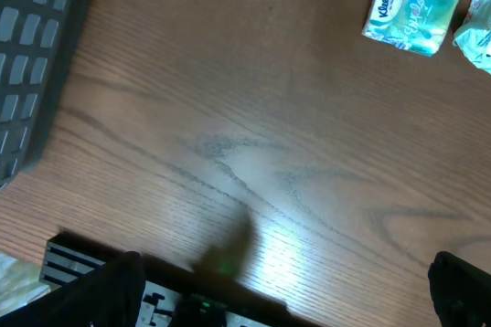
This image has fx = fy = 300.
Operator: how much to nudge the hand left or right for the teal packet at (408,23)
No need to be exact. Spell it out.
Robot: Right by five inches
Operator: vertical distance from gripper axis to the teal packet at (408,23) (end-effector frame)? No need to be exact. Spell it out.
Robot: Up by three inches
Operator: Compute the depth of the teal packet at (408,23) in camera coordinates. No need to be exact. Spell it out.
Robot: Eleven inches
